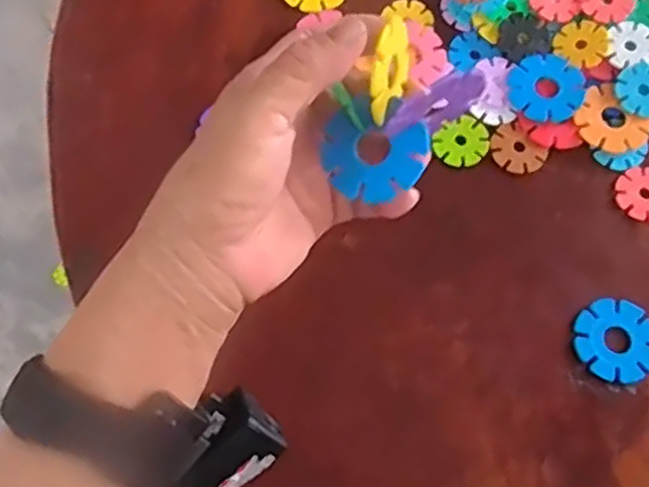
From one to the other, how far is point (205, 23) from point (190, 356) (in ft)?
0.774

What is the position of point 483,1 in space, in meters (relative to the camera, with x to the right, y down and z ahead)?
(0.094, -0.143, 0.427)

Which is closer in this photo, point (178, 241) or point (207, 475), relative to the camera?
point (178, 241)

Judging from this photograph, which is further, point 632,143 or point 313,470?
point 632,143

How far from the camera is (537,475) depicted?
352mm

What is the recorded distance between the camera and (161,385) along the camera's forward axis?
0.885ft

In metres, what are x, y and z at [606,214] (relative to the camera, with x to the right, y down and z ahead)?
(0.155, -0.016, 0.397)

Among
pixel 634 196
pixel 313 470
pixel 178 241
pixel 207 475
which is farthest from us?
pixel 634 196

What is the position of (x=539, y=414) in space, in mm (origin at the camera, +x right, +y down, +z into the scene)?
(108, 85, 362)

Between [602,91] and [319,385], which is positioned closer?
[319,385]

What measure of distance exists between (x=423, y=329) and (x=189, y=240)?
160 millimetres

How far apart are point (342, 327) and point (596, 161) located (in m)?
0.172

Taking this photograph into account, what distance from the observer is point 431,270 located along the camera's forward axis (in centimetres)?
38.9

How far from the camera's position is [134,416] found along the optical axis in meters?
0.264

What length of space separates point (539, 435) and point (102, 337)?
220mm

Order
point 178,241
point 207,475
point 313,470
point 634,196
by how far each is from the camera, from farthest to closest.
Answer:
point 634,196 > point 313,470 > point 207,475 > point 178,241

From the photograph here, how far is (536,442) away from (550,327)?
0.059 meters

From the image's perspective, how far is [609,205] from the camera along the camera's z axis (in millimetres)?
399

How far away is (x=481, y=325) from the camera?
0.379m

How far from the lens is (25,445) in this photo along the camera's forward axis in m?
0.258

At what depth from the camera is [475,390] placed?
36.7 cm

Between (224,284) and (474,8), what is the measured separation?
25.2 centimetres

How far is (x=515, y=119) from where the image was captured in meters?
0.412
